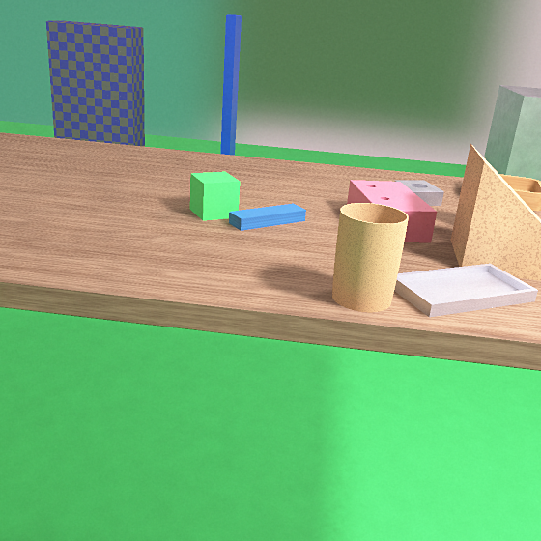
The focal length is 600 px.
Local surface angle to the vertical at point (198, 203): 0°
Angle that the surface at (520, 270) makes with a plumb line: 0°
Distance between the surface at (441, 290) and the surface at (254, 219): 24.5 cm
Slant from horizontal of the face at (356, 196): 89°
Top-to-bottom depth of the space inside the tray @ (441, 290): 0.8 cm
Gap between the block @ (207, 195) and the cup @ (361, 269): 22.0 cm
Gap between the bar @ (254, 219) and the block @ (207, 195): 1.4 cm
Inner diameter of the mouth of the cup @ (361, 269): 5.8 cm
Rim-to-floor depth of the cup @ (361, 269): 7.8 cm
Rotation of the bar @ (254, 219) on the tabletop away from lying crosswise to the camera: 33°
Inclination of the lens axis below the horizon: 23°
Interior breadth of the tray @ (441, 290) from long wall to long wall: 5.9 cm
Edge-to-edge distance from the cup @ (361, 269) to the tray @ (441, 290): 1.3 cm
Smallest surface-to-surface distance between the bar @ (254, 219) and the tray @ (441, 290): 19.6 cm
